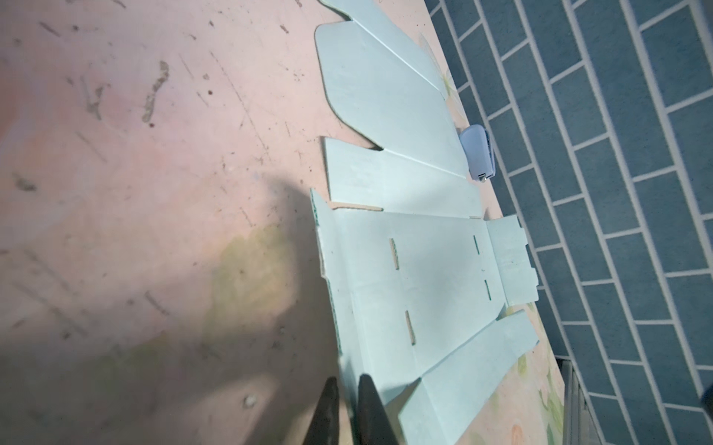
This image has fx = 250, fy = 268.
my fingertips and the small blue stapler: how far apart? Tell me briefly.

approx 0.31 m

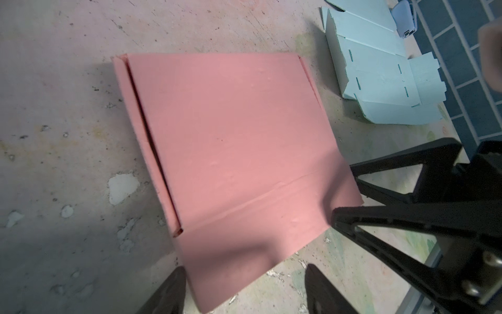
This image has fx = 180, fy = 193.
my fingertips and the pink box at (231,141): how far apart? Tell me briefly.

approx 0.07 m

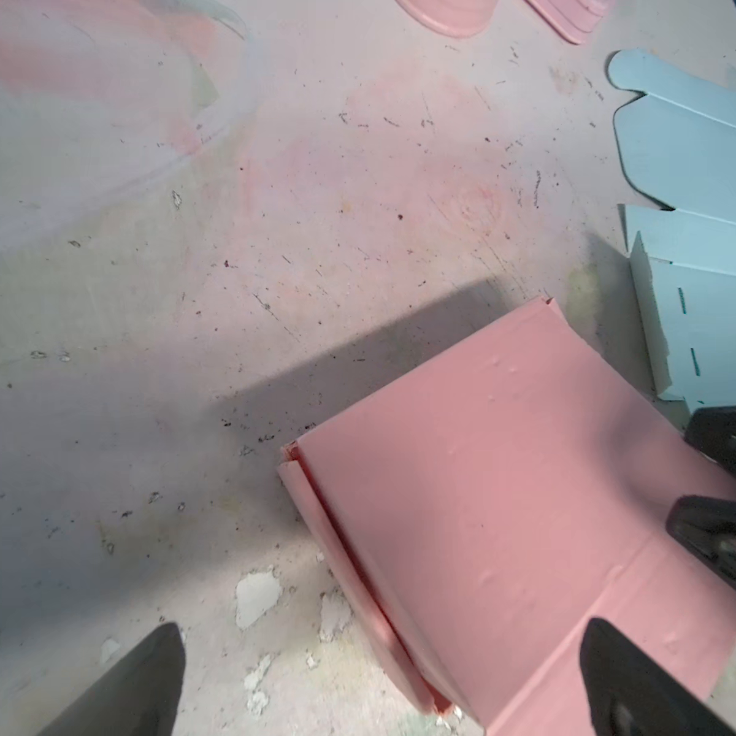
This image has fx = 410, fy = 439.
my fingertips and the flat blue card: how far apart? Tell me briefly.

approx 0.44 m

